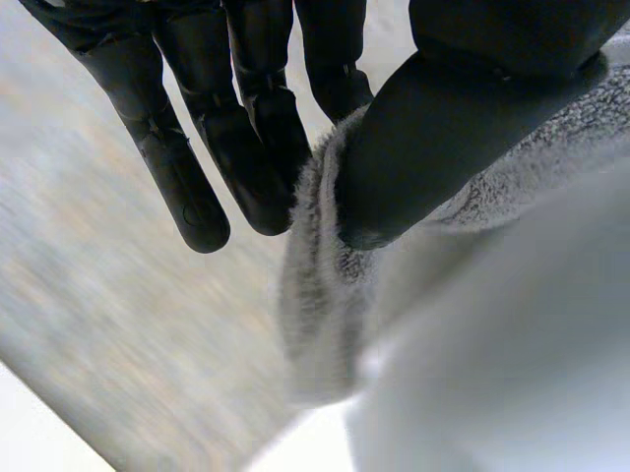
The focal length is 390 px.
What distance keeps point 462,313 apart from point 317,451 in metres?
0.248

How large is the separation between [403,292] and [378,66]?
334 mm

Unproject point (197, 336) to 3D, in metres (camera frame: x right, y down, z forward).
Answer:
(-0.160, 0.132, 0.519)

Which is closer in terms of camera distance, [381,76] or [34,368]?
[34,368]

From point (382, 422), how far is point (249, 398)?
0.195m

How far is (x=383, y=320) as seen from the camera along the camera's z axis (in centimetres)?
57.0

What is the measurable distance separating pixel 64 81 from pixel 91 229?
0.188 metres

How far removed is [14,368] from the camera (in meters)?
0.475

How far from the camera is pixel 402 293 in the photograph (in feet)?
1.887

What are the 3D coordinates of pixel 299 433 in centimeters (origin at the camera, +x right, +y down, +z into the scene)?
(-2.2, 26.3, 52.1)

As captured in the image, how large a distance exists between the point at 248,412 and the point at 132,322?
201 mm

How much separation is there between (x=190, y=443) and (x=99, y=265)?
269 mm

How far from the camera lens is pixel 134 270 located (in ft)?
1.642

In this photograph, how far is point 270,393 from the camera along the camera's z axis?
54.1cm

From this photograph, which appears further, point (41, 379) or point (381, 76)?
point (381, 76)

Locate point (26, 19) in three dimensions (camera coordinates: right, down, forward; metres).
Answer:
(-0.353, -0.268, 0.467)

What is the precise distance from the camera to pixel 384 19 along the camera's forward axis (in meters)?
0.554

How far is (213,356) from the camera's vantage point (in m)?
0.524

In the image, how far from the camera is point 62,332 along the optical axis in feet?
1.595

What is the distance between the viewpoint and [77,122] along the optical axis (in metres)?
0.482
